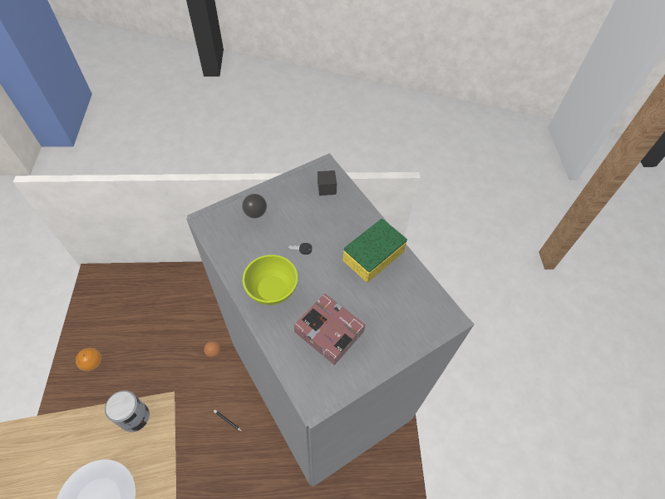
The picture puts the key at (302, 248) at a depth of 81.8 centimetres.
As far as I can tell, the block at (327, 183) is 86.2 centimetres from the camera.
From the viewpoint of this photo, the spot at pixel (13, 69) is 230.8 centimetres away.
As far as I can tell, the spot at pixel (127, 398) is 114.4 centimetres from the camera.
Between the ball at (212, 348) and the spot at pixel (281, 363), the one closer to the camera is the spot at pixel (281, 363).
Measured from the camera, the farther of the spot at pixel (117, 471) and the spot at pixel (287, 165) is the spot at pixel (287, 165).
